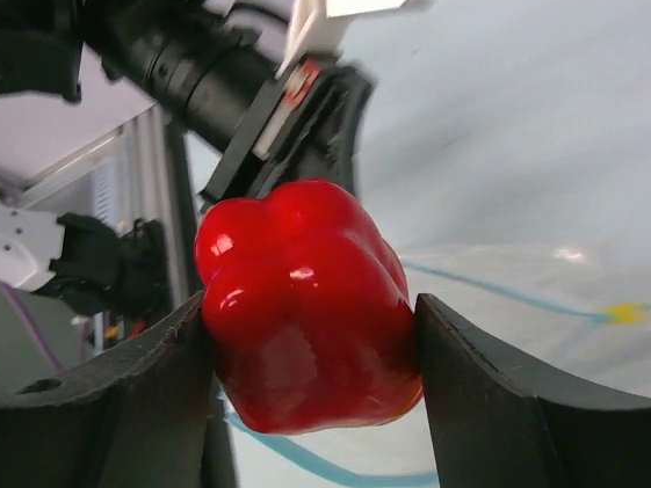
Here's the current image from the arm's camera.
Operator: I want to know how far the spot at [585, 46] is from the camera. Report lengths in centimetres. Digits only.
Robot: 46.0
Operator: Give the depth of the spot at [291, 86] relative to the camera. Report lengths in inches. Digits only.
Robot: 8.3
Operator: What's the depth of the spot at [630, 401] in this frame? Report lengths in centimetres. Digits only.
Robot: 6.4
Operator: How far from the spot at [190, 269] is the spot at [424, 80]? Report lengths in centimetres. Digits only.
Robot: 36.1
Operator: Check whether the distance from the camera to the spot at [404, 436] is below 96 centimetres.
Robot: Yep
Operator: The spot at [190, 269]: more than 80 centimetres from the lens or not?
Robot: Nope
